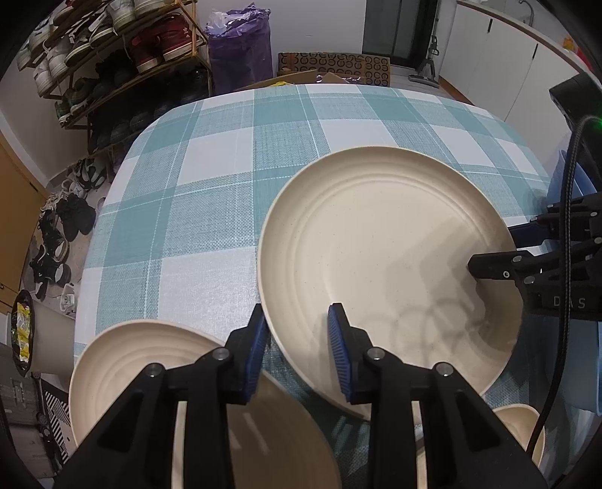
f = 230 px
Is the camera more than 300 millimeters away from the point at (219,248)?
Nope

Locate a checked tablecloth with one point. If something is missing from the image, reply "absent".
(211,211)

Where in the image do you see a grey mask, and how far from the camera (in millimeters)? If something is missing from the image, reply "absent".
absent

Which is closest to the camera between the point at (190,286) and the point at (233,56)?
The point at (190,286)

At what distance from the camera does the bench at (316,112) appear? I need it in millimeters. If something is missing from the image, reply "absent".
absent

